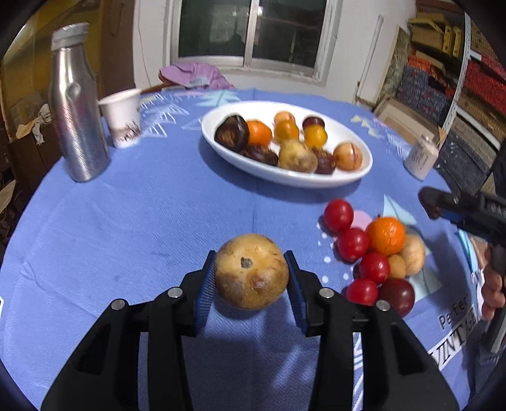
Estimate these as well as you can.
Weighing the tan round fruit @ <250, 264> against the paper cup for camera distance, the nearer is the tan round fruit.
The tan round fruit @ <250, 264> measures 39 millimetres across.
